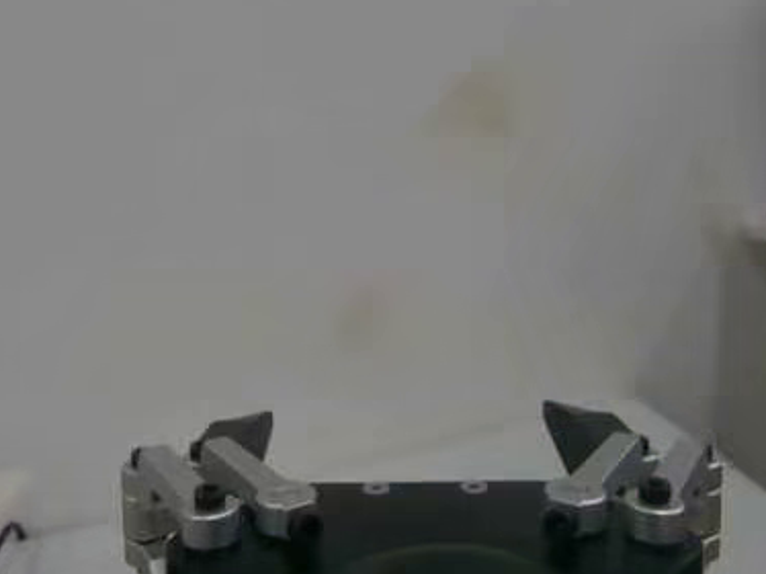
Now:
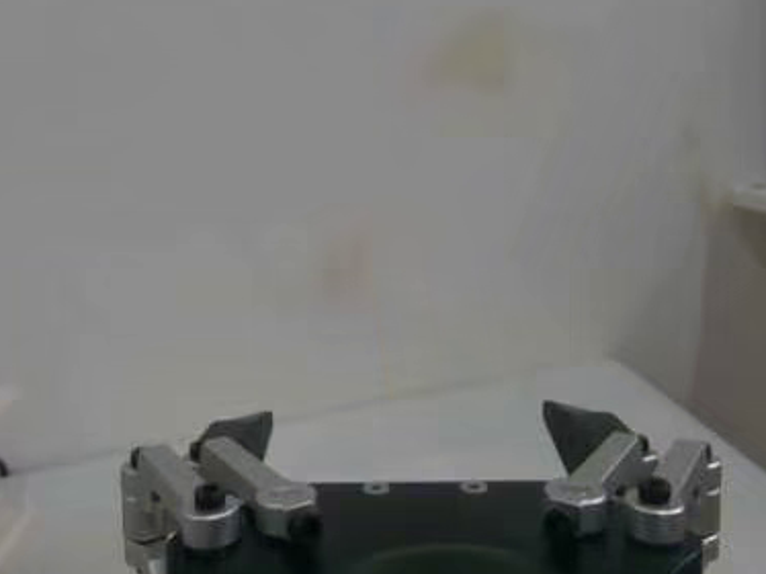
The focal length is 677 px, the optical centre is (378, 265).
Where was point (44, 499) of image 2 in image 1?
[63, 564]
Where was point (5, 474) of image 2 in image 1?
[22, 538]
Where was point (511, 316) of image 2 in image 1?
[526, 357]
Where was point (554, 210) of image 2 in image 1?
[564, 249]
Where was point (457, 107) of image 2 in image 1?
[463, 152]
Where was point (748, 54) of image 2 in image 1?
[751, 85]
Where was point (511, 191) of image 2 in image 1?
[520, 232]
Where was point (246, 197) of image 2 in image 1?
[257, 251]
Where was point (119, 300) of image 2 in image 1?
[134, 359]
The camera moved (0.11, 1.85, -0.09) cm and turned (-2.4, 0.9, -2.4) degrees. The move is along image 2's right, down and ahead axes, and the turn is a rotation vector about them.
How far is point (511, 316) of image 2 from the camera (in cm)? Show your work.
Same point in image 1: (526, 357)
Lens distortion: small
Corrected for the turn = (526, 357) rotated by (2.4, -0.9, 2.4) degrees = (511, 334)
Disparity in y = 334 - 316 = 18 px
Pixels from centre = 334 - 265 = 69 px
Depth = (focal length × move down - pixels from centre × move ahead) / disparity = (677 × 1.85 - 69 × (-0.09)) / 18 = (1252.45 - (-6.21)) / 18 = 1258.66 / 18 = 69.9 cm
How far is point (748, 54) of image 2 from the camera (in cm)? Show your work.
Same point in image 1: (751, 85)
Lens distortion: small
Corrected for the turn = (751, 85) rotated by (2.4, -0.9, 2.4) degrees = (749, 72)
Disparity in y = 72 - 54 = 18 px
Pixels from centre = 72 - 265 = -193 px
Depth = (focal length × move down - pixels from centre × move ahead) / disparity = (677 × 1.85 - (-193) × (-0.09)) / 18 = (1252.45 - 17.37) / 18 = 1235.08 / 18 = 68.6 cm
